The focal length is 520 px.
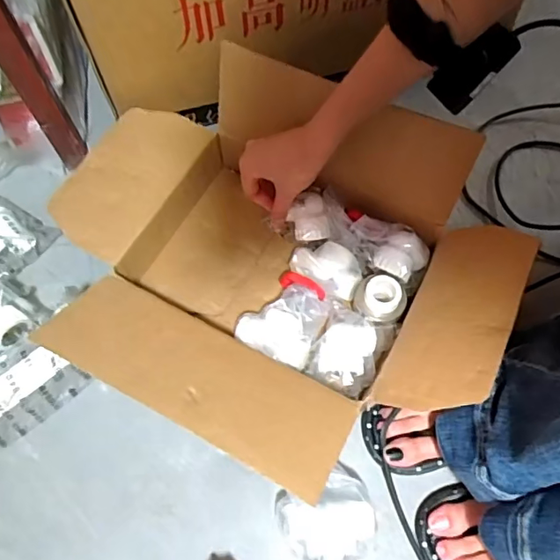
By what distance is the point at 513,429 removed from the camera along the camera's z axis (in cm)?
34.2

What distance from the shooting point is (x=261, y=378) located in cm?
43.4

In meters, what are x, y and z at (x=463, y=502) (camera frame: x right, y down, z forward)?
(0.155, 0.187, 0.435)

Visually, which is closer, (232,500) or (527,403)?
(527,403)

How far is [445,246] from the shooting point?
49.6 centimetres

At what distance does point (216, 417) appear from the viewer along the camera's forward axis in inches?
15.68

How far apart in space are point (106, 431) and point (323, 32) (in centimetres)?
48.0

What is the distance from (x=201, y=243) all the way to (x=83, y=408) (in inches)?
8.18

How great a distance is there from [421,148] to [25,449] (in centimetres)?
47.0

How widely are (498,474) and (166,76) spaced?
0.50 meters

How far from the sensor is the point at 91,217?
518 mm

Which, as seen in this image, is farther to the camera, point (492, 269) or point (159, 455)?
point (159, 455)

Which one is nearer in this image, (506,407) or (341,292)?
(506,407)

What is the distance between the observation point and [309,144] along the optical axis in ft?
1.54

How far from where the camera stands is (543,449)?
11.53 inches

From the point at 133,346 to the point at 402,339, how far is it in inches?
9.17

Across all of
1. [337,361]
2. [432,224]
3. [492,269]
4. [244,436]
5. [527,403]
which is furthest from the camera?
[432,224]

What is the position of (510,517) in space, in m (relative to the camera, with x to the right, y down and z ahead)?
(0.162, 0.167, 0.362)

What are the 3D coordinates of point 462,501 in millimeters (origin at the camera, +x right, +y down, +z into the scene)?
(155, 188, 438)

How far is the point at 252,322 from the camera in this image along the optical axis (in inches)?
19.76

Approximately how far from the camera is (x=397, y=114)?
1.523ft

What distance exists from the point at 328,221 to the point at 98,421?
302 millimetres

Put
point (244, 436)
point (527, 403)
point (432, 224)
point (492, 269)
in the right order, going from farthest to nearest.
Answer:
point (432, 224) → point (492, 269) → point (244, 436) → point (527, 403)
